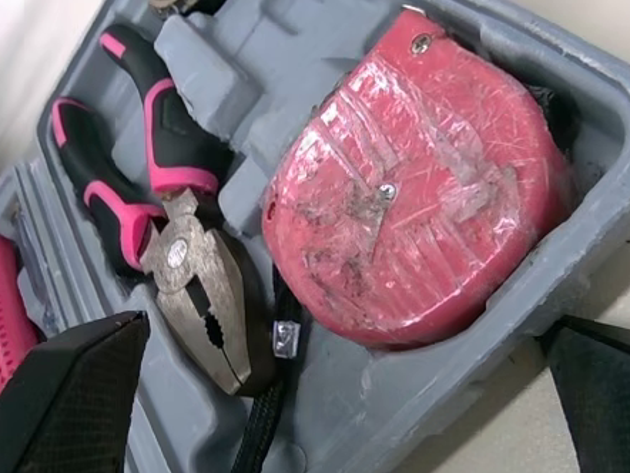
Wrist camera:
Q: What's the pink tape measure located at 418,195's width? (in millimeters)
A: Around 53 millimeters, I'd say.
